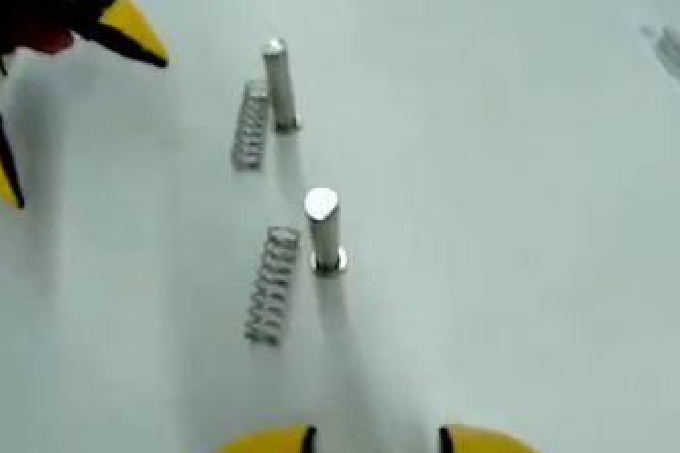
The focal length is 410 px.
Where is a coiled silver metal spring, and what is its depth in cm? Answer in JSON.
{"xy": [269, 293], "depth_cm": 18.1}
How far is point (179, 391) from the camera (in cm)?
16.0
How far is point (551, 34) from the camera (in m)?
0.275
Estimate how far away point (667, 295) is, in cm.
19.7
